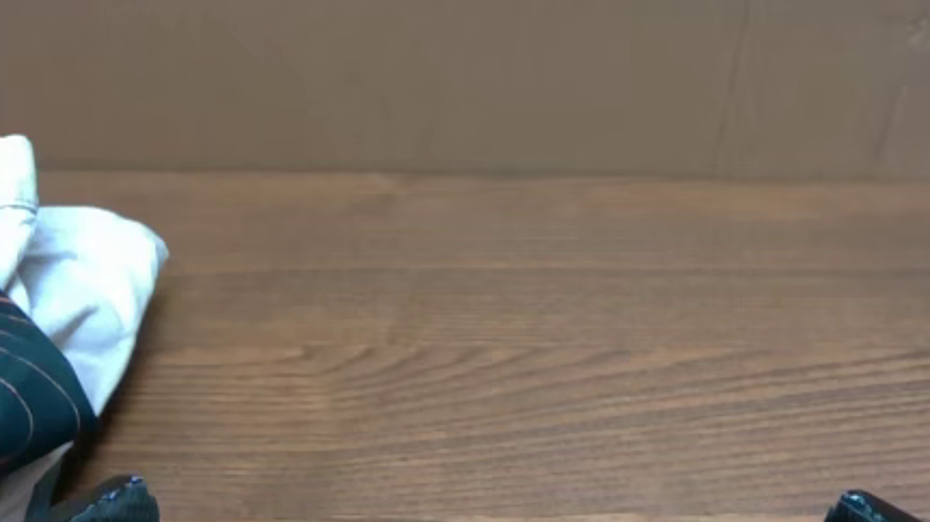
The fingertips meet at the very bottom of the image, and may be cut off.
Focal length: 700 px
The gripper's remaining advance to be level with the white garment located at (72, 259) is 252 mm.
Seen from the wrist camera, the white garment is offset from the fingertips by 217 mm to the left.
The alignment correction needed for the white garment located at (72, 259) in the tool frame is 217 mm to the left and 81 mm down.
